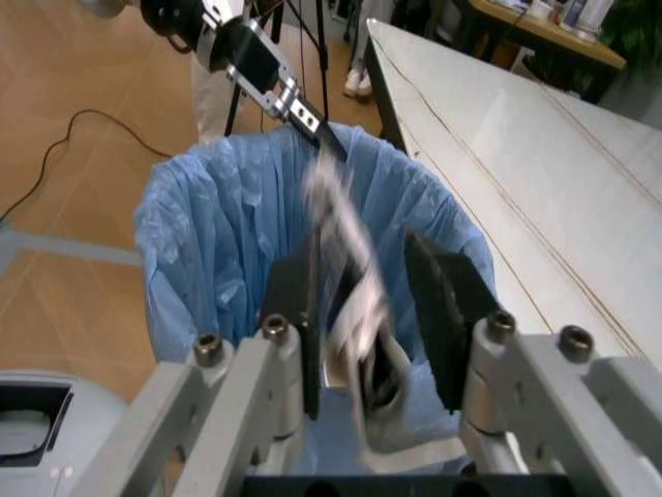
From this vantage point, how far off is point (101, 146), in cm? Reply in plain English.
From the viewpoint of this photo, point (101, 146) is 133.5 centimetres away.
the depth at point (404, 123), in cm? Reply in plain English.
Measured from the camera, point (404, 123) is 42.1 centimetres away.
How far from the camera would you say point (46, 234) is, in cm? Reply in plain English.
Point (46, 234) has a depth from the camera of 104.8 centimetres.
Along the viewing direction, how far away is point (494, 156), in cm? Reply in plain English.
Looking through the camera, point (494, 156) is about 43.4 centimetres away.
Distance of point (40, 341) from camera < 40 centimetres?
No.
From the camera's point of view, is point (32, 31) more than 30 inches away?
Yes.
